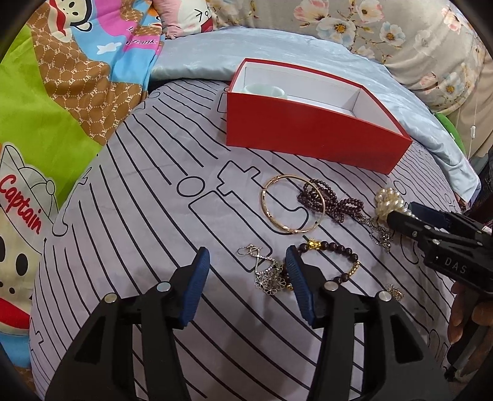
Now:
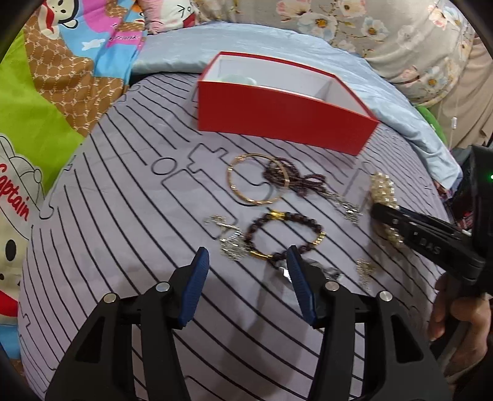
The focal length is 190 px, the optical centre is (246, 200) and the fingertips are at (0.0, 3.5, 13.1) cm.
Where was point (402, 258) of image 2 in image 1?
[428, 283]
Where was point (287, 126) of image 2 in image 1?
[320, 142]
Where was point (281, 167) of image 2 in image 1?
[317, 190]
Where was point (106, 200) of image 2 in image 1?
[126, 222]
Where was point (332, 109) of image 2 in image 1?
[365, 125]
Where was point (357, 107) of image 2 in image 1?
[389, 123]
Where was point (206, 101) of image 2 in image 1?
[235, 114]
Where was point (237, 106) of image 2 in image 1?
[270, 121]
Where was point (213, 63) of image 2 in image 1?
[239, 71]
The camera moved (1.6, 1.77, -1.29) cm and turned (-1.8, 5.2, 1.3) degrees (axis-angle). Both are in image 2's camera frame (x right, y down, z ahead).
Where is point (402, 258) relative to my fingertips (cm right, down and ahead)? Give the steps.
In image 1: (428, 283)
Lens distortion: too large to triangulate
Estimated depth ≈ 16.0 cm
Right of the camera ≈ 18.5 cm
Down from the camera ≈ 7.0 cm
Offset = (right, down, depth) - fingertips = (18.5, 7.0, 16.0) - (0.0, 3.5, 13.1) = (18.5, 3.5, 2.9) cm
Would closing now pinch that exact spot? no
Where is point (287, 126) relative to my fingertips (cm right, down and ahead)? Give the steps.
In image 1: (320, 142)
Lens distortion: too large to triangulate
Estimated depth ≈ 20.8 cm
Right of the camera ≈ 4.9 cm
Down from the camera ≈ -8.7 cm
Offset = (right, down, depth) - fingertips = (4.9, -8.7, 20.8) - (0.0, 3.5, 13.1) = (4.9, -12.2, 7.7) cm
Would closing now pinch that exact spot? no
